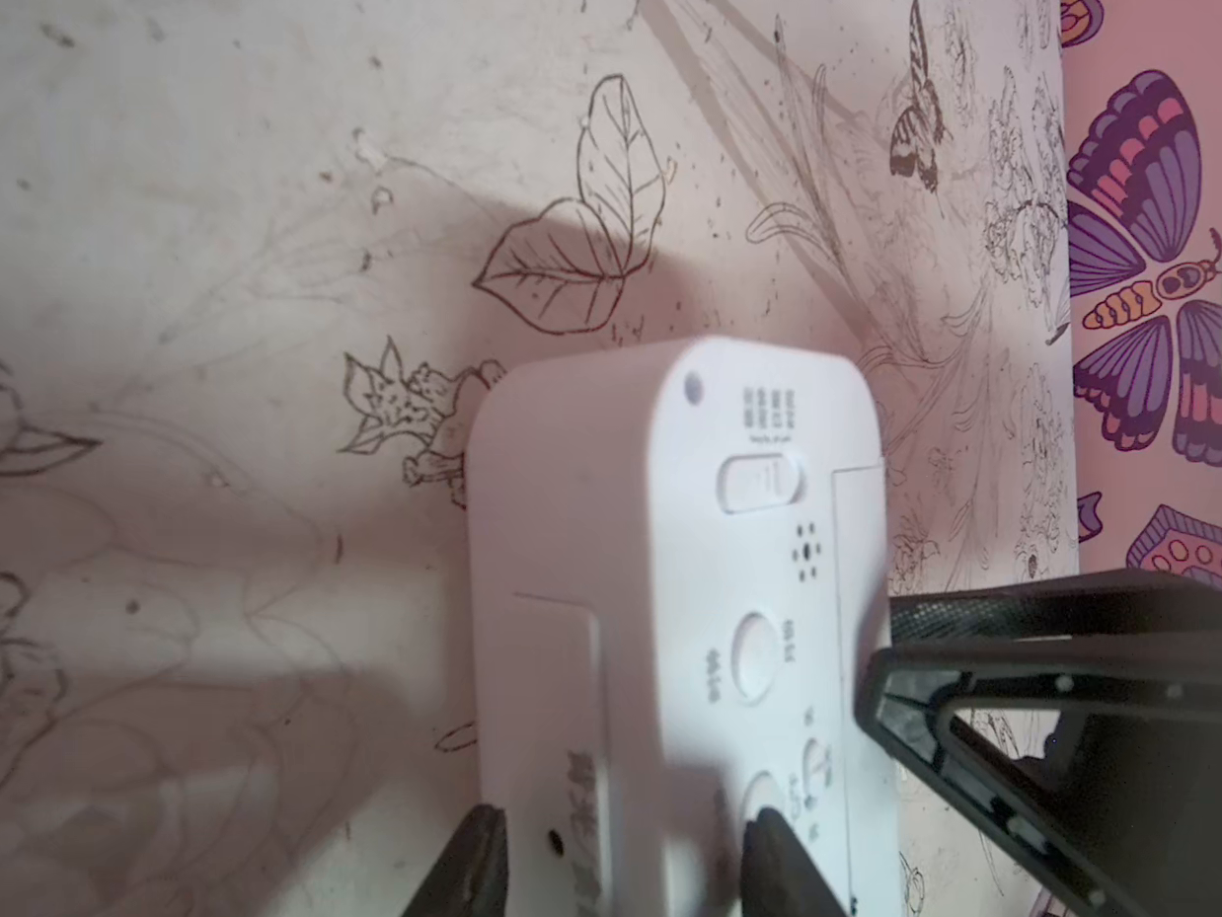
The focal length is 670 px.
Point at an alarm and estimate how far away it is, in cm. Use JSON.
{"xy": [677, 606], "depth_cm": 8.7}
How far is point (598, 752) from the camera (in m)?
0.089
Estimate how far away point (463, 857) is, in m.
0.082
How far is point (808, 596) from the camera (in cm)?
11.4
